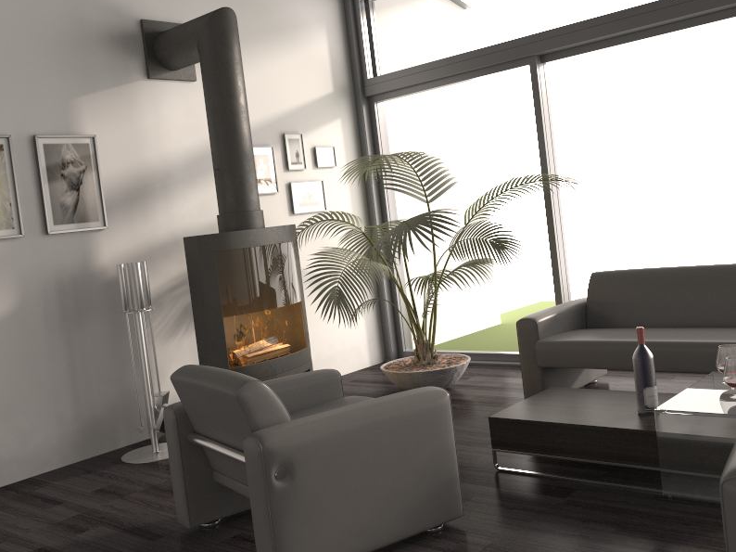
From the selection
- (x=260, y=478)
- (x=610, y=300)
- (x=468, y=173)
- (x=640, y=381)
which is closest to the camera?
(x=260, y=478)

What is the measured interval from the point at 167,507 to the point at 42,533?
55 centimetres

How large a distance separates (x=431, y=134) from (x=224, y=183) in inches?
121

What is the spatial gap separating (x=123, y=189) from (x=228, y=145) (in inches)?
29.3

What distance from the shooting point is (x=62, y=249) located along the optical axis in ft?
15.8

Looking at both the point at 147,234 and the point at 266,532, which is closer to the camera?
the point at 266,532

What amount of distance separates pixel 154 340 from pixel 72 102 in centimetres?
156

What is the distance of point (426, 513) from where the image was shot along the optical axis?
10.2 ft

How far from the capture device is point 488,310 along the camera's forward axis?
26.9 ft

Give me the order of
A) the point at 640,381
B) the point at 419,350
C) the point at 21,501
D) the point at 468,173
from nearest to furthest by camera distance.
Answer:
the point at 640,381 → the point at 21,501 → the point at 419,350 → the point at 468,173

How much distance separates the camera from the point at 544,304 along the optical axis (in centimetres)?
942

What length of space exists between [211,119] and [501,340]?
11.5ft

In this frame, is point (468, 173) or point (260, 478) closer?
point (260, 478)

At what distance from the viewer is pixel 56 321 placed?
4.77 meters

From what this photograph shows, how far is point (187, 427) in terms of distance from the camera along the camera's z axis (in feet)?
11.2

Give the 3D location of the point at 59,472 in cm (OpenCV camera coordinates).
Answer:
(-174, 111, 465)

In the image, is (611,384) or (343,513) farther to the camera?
(611,384)

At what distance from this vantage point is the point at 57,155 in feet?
15.7

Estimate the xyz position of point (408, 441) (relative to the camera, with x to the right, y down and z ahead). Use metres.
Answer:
(0.15, 0.61, 3.05)

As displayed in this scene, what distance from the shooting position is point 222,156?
501 centimetres

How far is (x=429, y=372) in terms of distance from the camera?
17.7 ft

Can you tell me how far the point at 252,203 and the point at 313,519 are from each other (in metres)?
2.64

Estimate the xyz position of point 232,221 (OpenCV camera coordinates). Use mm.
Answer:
(-835, -337, 5025)
